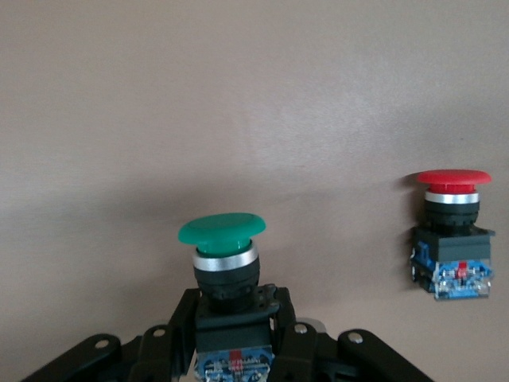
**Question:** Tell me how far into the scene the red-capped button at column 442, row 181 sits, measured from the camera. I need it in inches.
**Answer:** 7.1 inches

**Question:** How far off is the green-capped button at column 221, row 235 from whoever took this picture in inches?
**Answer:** 5.0 inches

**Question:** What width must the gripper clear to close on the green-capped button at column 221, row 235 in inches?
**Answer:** 1.4 inches

